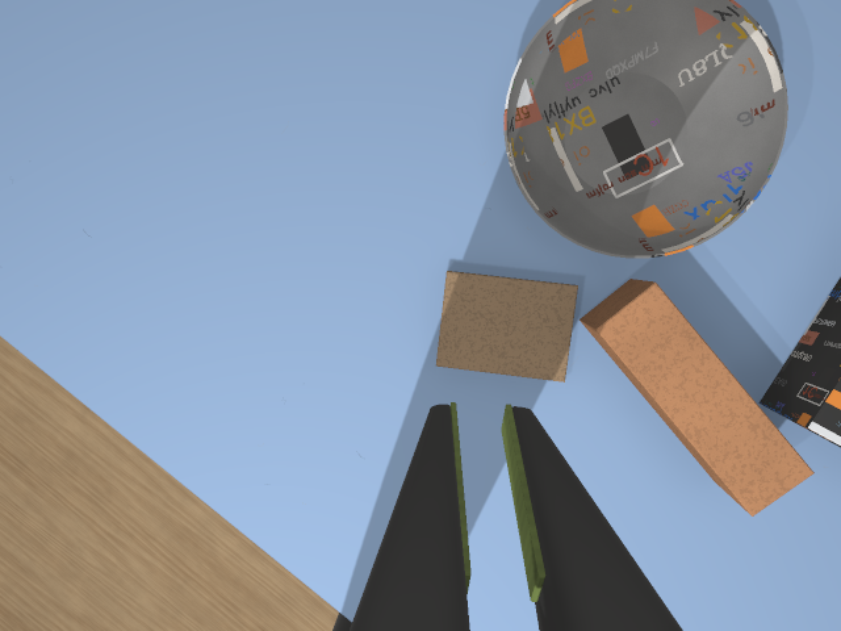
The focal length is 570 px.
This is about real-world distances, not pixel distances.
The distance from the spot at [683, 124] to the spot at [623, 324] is 14.7 cm.
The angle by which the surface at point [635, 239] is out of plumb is 44°.
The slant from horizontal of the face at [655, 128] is 0°.
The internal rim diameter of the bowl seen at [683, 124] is 16.4 cm.
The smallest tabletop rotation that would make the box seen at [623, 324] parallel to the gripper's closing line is 47°.
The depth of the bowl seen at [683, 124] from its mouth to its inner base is 4.0 cm.
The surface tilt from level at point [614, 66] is 33°.
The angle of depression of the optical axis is 82°.
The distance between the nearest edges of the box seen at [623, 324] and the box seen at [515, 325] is 0.6 cm.
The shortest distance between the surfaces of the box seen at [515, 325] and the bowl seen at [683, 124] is 3.8 cm.
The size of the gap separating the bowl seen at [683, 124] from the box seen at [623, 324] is 1.5 cm.
